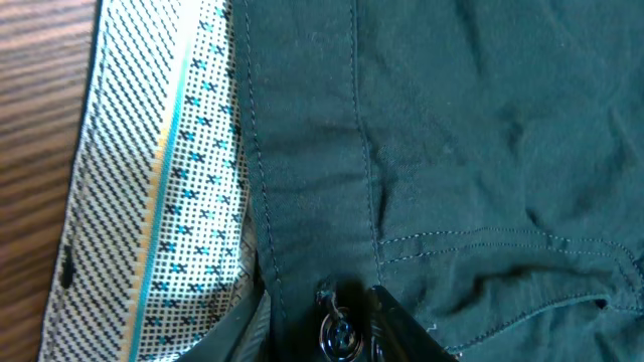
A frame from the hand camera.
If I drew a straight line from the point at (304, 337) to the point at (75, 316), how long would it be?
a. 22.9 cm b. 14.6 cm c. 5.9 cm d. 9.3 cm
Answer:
c
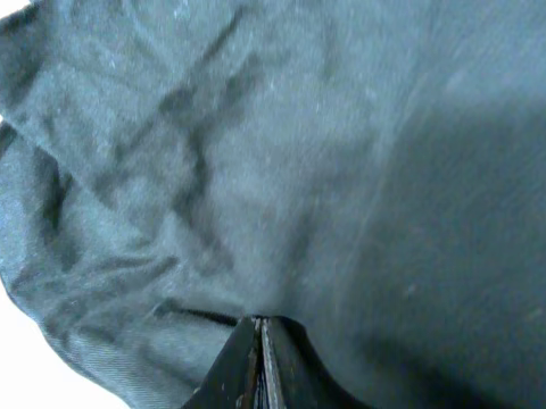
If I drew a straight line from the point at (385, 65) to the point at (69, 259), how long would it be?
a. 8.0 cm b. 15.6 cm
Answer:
b
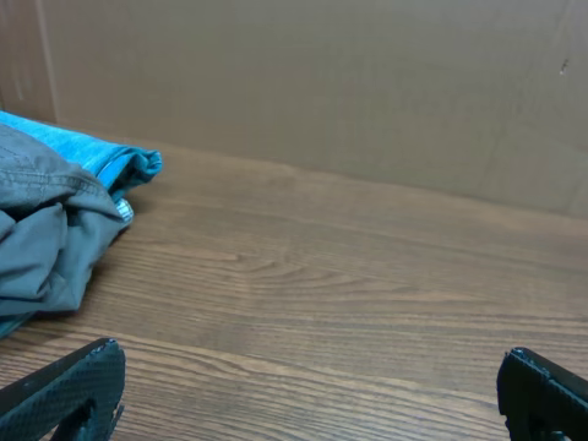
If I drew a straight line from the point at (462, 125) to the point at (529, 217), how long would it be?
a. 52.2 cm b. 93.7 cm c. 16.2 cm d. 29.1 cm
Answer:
c
